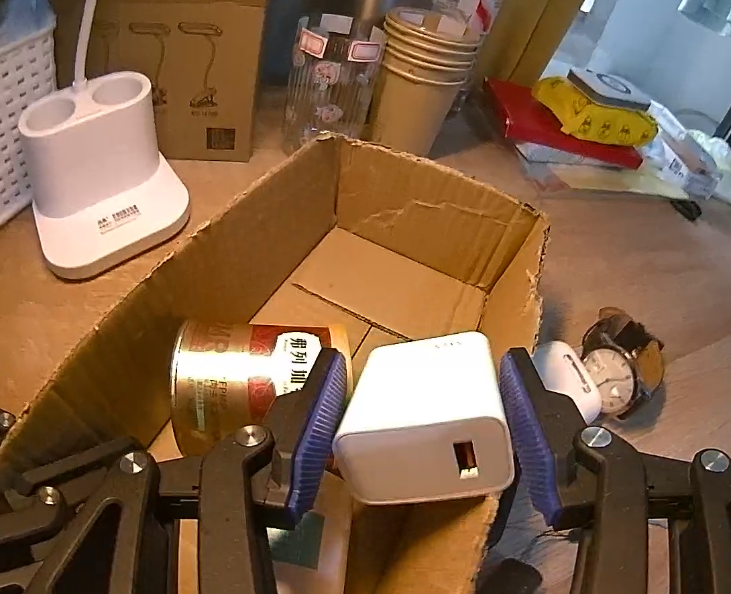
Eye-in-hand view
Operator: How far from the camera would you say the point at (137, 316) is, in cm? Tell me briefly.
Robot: Looks like 13.3 cm.
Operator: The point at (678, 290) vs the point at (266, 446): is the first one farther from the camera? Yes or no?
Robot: yes
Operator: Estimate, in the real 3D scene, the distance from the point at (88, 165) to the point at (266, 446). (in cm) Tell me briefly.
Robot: Roughly 21.2 cm.
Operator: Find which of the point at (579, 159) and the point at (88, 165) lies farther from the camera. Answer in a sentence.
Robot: My answer is the point at (579, 159).
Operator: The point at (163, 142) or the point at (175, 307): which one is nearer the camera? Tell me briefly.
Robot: The point at (175, 307), I think.
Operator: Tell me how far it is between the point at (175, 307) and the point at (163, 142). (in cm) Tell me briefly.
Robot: 17.5 cm or so.
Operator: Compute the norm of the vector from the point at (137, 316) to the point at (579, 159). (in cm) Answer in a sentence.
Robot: The distance is about 40.7 cm.
